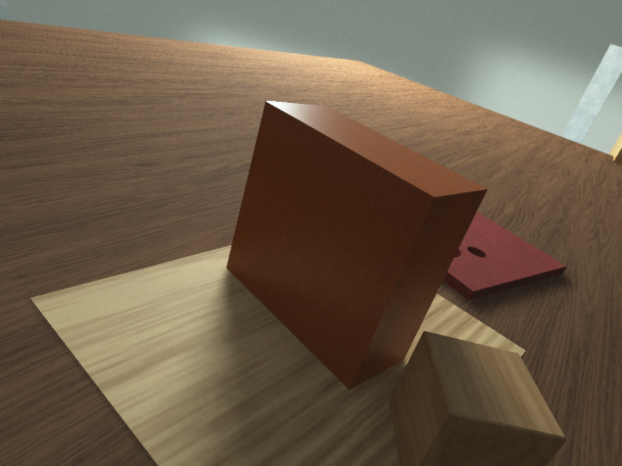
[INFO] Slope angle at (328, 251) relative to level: 90°
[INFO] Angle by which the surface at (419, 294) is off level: 90°
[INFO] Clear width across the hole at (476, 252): 0.02 metres
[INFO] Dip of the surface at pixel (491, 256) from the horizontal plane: 1°
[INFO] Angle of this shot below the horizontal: 26°
